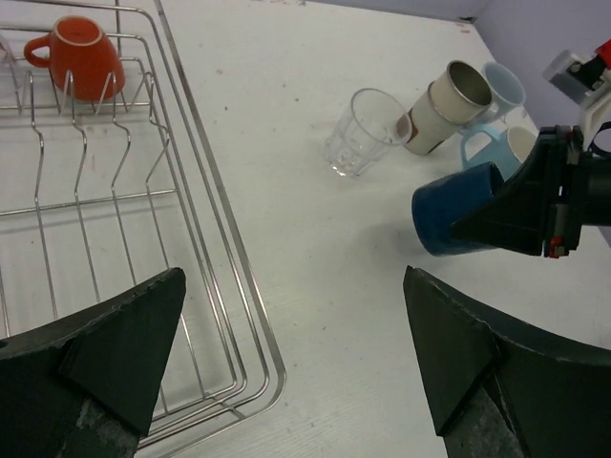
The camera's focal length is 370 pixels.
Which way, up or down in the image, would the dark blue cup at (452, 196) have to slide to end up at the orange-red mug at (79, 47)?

up

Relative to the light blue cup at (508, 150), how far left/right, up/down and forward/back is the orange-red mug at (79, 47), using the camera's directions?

left by 46.1 centimeters, up by 5.6 centimeters, back by 15.8 centimeters

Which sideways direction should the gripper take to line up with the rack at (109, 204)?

left

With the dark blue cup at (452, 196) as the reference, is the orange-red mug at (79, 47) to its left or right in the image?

left

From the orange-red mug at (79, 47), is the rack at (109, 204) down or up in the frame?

down

